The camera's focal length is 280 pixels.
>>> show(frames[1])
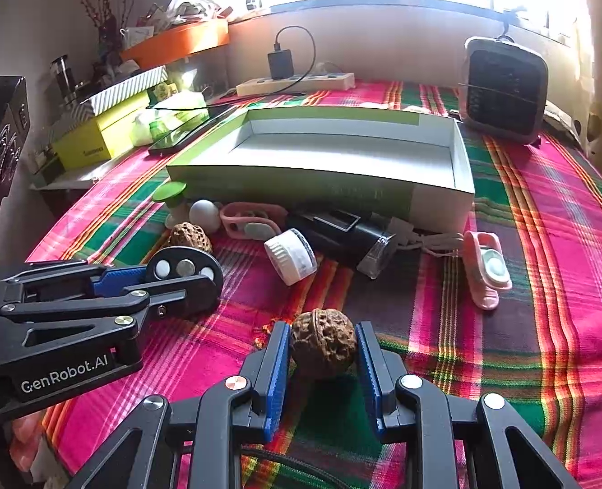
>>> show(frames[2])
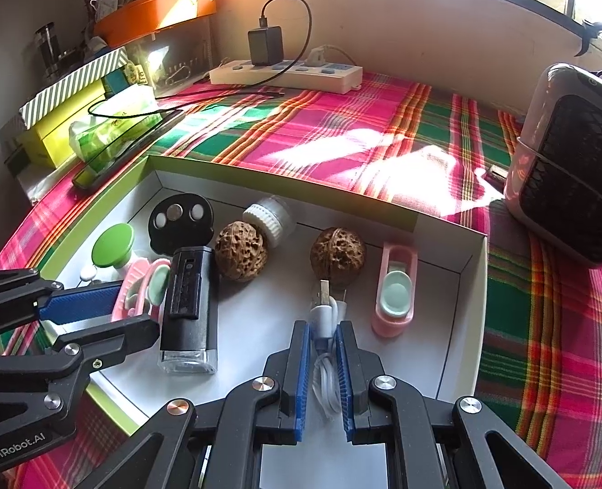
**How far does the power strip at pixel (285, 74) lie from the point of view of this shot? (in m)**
About 0.344 metres.

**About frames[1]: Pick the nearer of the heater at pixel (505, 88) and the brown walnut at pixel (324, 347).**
The brown walnut.

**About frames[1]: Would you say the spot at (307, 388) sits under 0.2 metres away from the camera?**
Yes.

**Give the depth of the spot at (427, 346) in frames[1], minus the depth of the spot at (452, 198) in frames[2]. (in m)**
-0.071 metres.

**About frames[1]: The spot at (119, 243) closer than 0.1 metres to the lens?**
No.

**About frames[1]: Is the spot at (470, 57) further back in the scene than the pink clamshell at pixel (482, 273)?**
Yes.

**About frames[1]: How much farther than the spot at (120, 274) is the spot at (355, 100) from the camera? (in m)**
About 0.272 metres.

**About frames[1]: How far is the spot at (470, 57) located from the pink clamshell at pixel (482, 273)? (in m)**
About 0.292 metres.

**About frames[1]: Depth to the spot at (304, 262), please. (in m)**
About 0.142 metres.

